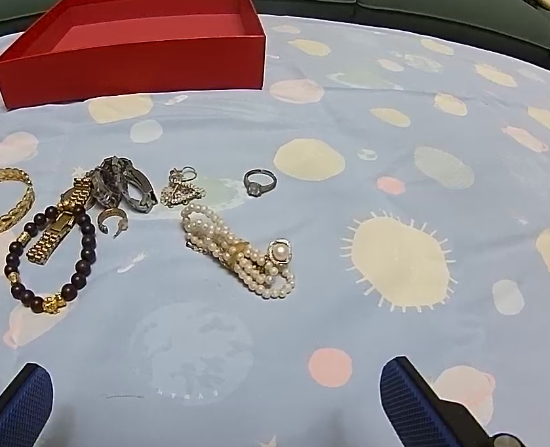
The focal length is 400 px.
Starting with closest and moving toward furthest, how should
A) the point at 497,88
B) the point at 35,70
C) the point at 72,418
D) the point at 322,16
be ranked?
the point at 72,418 < the point at 35,70 < the point at 497,88 < the point at 322,16

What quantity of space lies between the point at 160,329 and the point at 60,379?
0.169ft

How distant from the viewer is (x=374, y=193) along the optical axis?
25.0 cm

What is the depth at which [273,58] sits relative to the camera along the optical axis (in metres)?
0.388

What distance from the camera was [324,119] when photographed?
1.015 ft

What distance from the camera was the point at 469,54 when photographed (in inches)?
19.22

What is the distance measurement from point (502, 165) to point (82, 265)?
0.314 metres

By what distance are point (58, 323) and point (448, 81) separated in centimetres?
42.9

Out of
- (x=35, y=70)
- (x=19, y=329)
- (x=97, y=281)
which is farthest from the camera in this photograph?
(x=35, y=70)

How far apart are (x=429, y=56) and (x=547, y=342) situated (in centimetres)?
38.0

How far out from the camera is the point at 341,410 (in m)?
0.153

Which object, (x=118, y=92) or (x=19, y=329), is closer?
(x=19, y=329)

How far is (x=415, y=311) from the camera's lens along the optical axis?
0.626ft

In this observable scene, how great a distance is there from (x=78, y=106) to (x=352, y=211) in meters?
0.237

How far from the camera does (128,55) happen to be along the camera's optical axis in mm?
292

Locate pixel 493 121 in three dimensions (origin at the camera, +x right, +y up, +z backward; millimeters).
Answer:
(218, 100, -348)

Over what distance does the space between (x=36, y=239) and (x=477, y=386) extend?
24.7 cm

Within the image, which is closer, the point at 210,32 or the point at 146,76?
the point at 146,76

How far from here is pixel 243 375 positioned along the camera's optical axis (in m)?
0.161

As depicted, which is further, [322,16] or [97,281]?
[322,16]

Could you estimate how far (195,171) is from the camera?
0.251 metres

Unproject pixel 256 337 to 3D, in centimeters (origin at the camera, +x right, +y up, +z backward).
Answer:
(-0.7, -5.0, -17.5)

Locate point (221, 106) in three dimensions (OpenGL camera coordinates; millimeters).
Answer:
(-40, 93, -311)
